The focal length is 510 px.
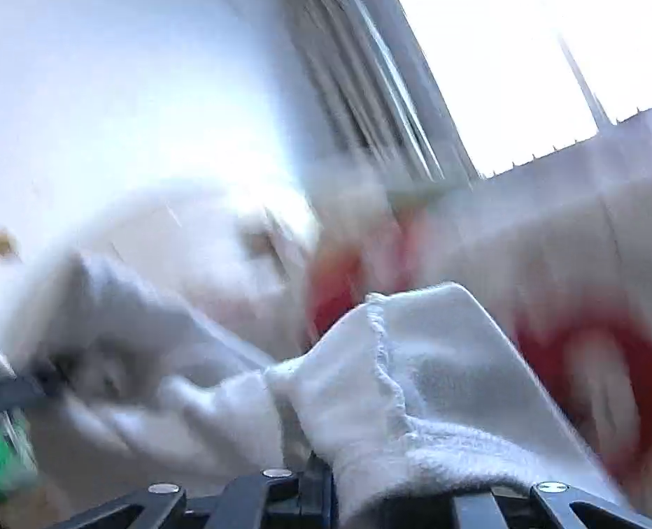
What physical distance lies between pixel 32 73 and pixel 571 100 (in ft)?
6.891

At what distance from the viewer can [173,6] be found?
78.01 inches

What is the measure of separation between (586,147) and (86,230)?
54.88 inches

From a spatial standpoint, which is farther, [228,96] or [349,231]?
[228,96]

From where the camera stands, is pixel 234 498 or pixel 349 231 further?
pixel 349 231

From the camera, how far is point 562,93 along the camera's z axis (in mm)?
1998

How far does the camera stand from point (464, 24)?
2247 millimetres

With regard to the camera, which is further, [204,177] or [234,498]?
[204,177]

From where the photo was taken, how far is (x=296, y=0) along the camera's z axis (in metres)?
2.573

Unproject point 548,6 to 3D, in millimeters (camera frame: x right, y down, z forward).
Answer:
(972, -1201, 1966)

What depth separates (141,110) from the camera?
68.45 inches

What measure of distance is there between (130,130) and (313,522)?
1818 millimetres

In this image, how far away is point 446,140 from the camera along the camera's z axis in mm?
2351

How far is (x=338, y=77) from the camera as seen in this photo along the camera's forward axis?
2.505 metres

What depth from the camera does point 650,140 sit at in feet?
1.429

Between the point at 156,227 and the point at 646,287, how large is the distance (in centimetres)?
147.5

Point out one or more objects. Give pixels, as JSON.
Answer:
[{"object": "white garment", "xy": [417, 395]}]

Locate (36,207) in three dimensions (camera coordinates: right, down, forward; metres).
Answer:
(-0.865, -0.192, 1.364)
